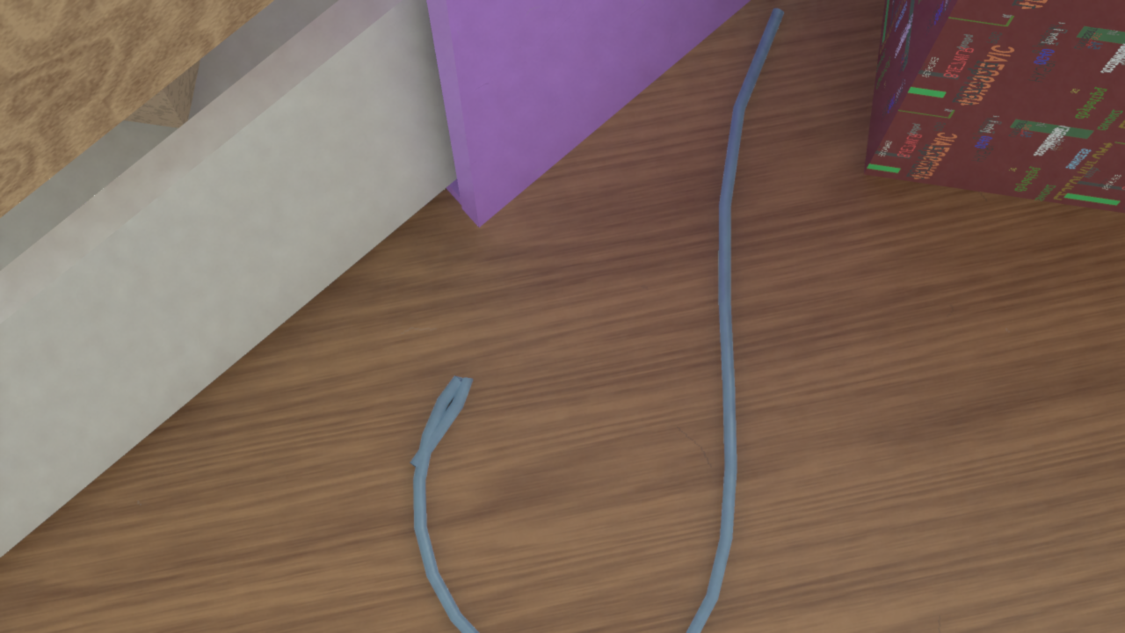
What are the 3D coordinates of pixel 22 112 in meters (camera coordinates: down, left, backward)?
(-0.031, 0.082, -0.280)

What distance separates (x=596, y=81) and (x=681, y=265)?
0.187 ft

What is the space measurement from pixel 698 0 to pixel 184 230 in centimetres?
15.4

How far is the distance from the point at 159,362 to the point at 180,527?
0.191 feet

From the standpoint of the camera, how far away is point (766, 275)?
47.6cm

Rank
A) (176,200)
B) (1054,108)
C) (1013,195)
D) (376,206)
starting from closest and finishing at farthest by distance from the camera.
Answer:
(176,200) → (1054,108) → (376,206) → (1013,195)

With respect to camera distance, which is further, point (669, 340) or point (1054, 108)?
point (669, 340)

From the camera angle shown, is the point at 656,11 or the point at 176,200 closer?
the point at 176,200

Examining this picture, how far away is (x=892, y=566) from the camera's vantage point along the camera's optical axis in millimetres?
459

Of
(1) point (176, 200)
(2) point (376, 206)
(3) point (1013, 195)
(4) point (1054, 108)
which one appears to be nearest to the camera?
(1) point (176, 200)

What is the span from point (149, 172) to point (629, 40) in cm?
13.9

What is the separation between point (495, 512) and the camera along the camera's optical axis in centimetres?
46.2

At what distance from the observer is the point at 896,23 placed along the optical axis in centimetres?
46.0

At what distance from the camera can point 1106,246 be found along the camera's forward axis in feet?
1.569

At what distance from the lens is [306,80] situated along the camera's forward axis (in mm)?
350

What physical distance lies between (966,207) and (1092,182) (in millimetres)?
34

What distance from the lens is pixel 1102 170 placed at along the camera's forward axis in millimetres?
452

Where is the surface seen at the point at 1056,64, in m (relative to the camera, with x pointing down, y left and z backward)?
(-0.054, -0.105, -0.393)

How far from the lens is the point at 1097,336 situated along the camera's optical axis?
1.552ft

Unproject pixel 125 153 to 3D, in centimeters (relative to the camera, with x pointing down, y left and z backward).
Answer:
(-4.2, 11.2, -47.3)

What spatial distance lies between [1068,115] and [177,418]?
0.229 metres

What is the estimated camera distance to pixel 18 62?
267mm
